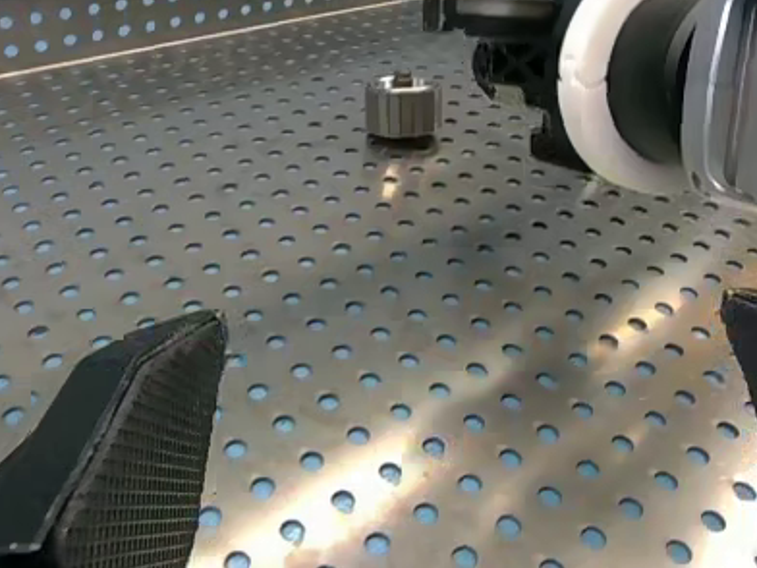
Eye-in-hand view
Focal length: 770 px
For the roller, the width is 3.4 cm.
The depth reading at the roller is 35.1 cm.
